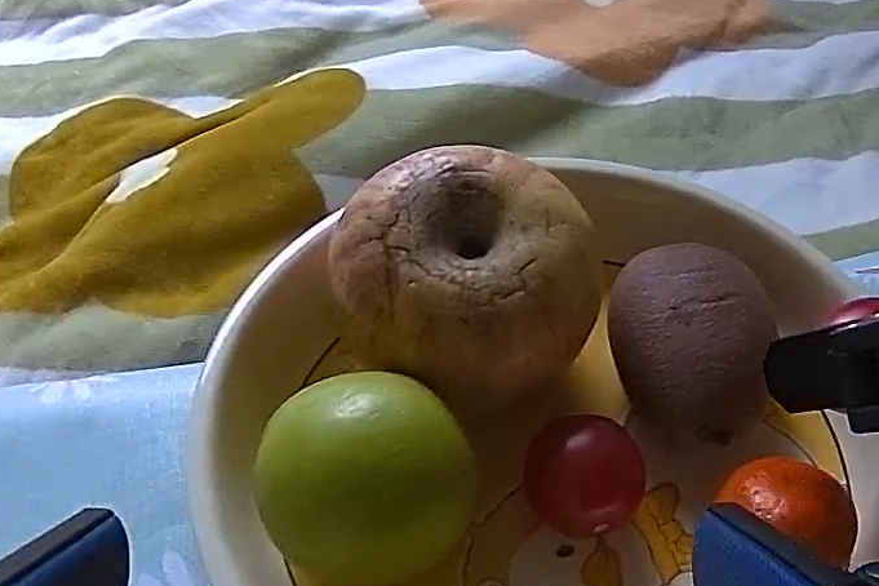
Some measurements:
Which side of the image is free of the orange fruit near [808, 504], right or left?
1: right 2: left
2: left
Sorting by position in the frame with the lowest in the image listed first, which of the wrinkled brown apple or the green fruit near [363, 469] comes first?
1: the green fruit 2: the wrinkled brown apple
1: the green fruit
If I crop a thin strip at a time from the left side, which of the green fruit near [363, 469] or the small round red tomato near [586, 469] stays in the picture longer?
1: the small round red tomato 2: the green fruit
1: the small round red tomato
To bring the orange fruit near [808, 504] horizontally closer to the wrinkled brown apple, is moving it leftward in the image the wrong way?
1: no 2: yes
1: no
